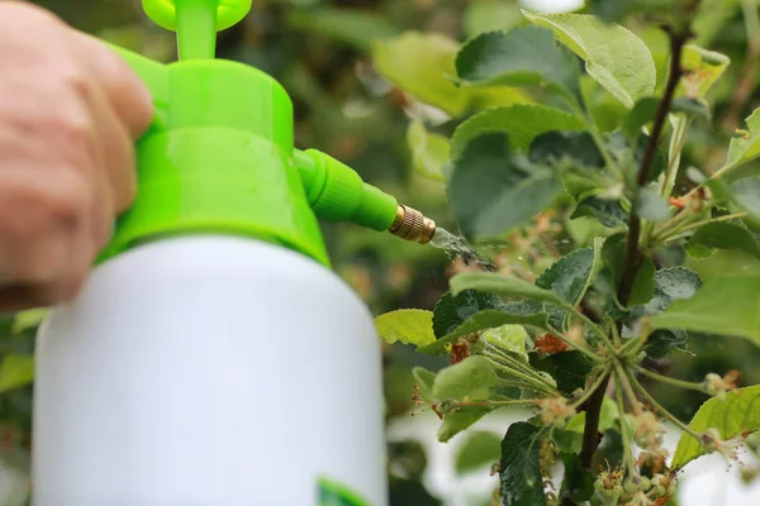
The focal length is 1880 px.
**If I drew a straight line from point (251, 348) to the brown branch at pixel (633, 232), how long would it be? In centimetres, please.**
That's roughly 13.9 cm.

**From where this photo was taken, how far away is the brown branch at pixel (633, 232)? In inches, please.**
Roughly 24.9 in from the viewpoint.

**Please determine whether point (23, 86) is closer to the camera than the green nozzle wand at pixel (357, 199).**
yep

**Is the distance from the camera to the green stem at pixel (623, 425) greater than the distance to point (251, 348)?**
yep

